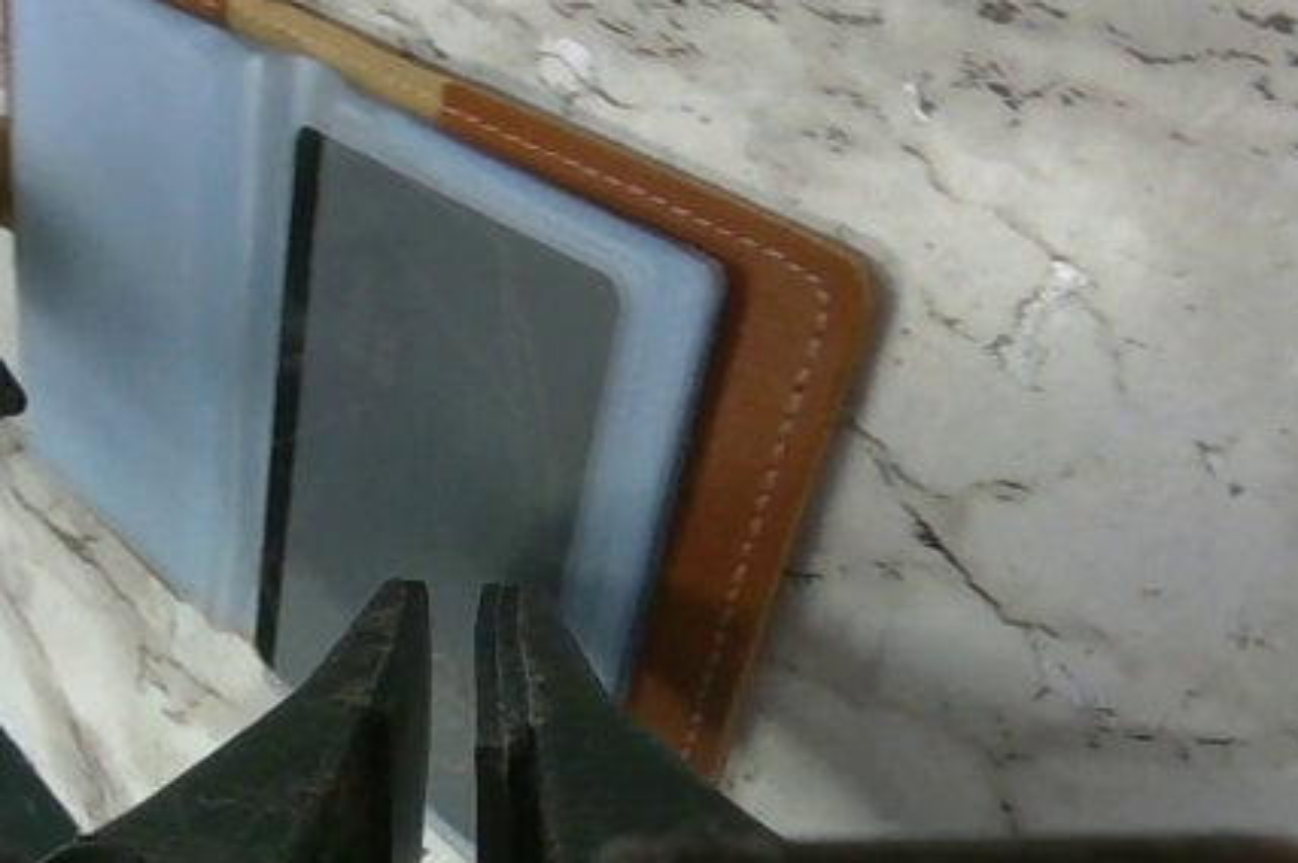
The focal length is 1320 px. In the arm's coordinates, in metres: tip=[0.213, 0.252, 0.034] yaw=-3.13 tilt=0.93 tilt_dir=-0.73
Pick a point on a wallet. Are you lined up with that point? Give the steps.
Wallet: pixel (788, 357)
Spot straight below the gripper: (585, 553)
Offset right in the picture ≈ 0.029 m
Offset up in the picture ≈ 0.032 m
Picture right, in the arm's axes = (cos(yaw), sin(yaw)) = (cos(-3.13), sin(-3.13)) = (-1.000, -0.012)
Picture up, in the arm's axes = (-sin(yaw), cos(yaw)) = (0.012, -1.000)
Move = offset right × picture right + offset up × picture up = 0.029 × (-1.000, -0.012) + 0.032 × (0.012, -1.000) = (-0.029, -0.032) m
Target = tip + move = (0.213, 0.252) + (-0.029, -0.032) = (0.184, 0.220) m
Length of the move = √((-0.029)² + (-0.032)²) = 0.043 m
Lined up (within 0.02 m)? 0.043 ≥ 0.02, so no
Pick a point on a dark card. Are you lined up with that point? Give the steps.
Dark card: pixel (439, 375)
Spot straight below the gripper: (585, 553)
Offset right in the picture ≈ -0.018 m
Offset up in the picture ≈ 0.021 m
Picture right, in the arm's axes = (cos(yaw), sin(yaw)) = (cos(-3.13), sin(-3.13)) = (-1.000, -0.012)
Picture up, in the arm's axes = (-sin(yaw), cos(yaw)) = (0.012, -1.000)
Move = offset right × picture right + offset up × picture up = -0.018 × (-1.000, -0.012) + 0.021 × (0.012, -1.000) = (0.018, -0.021) m
Target = tip + move = (0.213, 0.252) + (0.018, -0.021) = (0.231, 0.231) m
Length of the move = √(0.018² + (-0.021)²) = 0.028 m
Lined up (within 0.02 m)? 0.028 ≥ 0.02, so no
